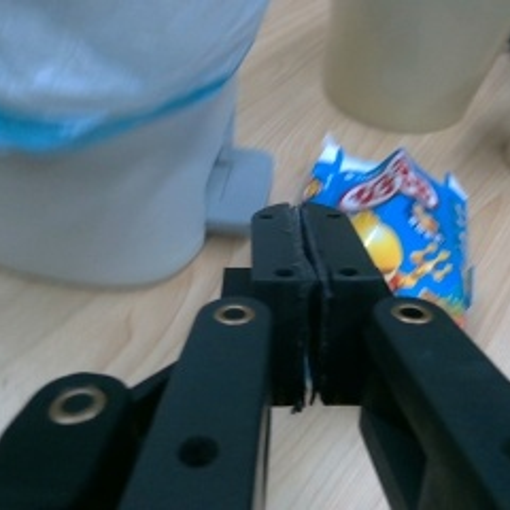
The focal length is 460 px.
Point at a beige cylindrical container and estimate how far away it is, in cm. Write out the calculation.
Pixel: (411, 47)
Edges: (326, 65), (489, 65)
Span in pixels = 489 - 326 = 163 px
True span ≈ 12.7 cm
Depth = focal length · true span / span in pixels = 460 · 12.7 / 163 = 35.8 cm
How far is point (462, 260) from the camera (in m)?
0.257
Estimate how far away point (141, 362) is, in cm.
25.3
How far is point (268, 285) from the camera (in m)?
0.085
